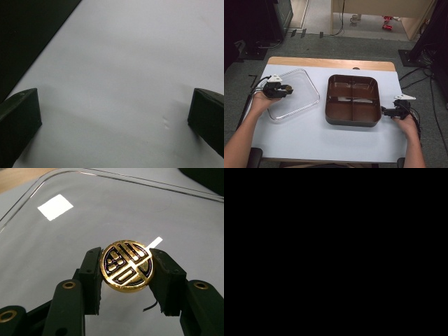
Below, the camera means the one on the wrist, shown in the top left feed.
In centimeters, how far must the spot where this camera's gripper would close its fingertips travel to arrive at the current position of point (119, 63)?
2.3

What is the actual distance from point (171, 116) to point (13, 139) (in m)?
0.089

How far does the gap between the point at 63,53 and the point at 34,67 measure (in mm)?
25

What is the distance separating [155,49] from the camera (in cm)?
12.5

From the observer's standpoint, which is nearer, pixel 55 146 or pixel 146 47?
pixel 55 146

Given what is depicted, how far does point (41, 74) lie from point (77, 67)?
1.08 inches

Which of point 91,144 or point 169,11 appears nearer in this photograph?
point 91,144

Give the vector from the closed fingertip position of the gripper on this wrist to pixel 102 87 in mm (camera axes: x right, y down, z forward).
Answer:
(-8, -4, -3)

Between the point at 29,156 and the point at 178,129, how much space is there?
3.36 inches

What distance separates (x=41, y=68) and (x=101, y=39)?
53 millimetres

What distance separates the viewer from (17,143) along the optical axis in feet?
0.202

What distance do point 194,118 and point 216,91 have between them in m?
0.041

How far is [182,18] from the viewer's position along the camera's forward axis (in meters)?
0.140

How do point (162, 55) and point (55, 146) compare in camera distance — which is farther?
point (162, 55)

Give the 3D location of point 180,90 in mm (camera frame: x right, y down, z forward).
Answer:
(48, 5, 110)

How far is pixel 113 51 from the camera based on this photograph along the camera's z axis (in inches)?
4.82

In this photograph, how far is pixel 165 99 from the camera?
0.352ft

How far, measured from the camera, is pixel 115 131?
9.6cm

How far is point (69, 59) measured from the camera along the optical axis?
0.118 m

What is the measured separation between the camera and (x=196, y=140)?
0.087 metres

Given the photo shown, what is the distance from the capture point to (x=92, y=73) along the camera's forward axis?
0.113m

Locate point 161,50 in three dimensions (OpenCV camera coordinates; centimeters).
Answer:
(3.9, -2.7, 12.4)

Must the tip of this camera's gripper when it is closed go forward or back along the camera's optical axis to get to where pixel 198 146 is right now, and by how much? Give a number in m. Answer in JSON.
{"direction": "back", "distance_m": 0.027}

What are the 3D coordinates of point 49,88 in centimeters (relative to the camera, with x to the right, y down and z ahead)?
(-4.5, 0.3, 10.8)

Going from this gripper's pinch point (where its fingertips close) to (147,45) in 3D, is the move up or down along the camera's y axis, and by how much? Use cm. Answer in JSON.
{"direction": "up", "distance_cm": 3.8}
